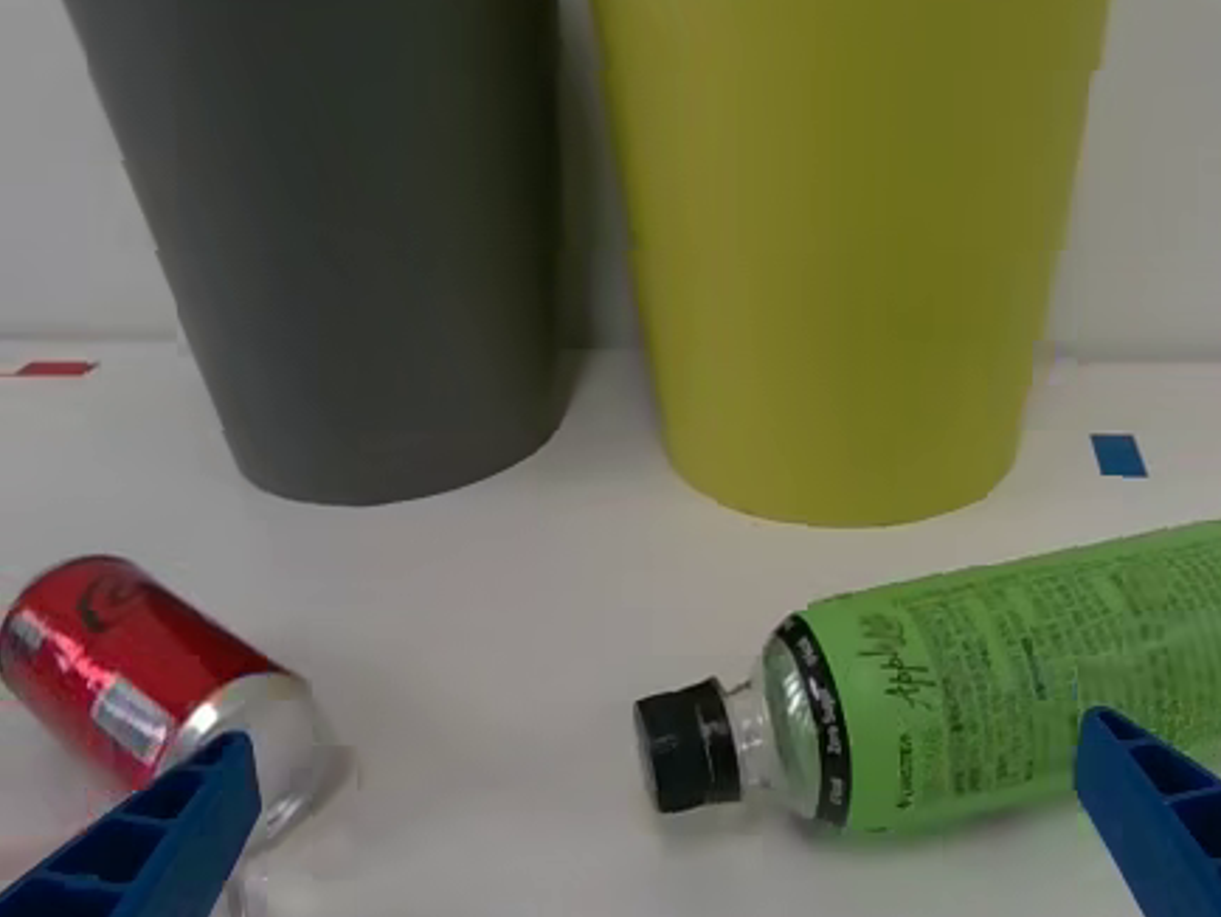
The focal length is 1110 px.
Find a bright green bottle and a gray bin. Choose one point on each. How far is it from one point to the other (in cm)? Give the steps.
Bright green bottle: pixel (1053, 665), depth ≈ 27.4 cm
Gray bin: pixel (350, 192), depth ≈ 40.7 cm
Gap across the image ≈ 25.9 cm
Depth gap = 40.7 - 27.4 = 13.3 cm
Straight-line distance = √(gap across the image² + depth gap²) = √(25.9² + 13.3²) = 29.1 cm
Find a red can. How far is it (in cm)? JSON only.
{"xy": [133, 662], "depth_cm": 30.4}
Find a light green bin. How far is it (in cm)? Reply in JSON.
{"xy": [845, 192], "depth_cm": 36.4}
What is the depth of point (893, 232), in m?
0.371
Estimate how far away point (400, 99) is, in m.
0.395
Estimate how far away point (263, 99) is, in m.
0.384
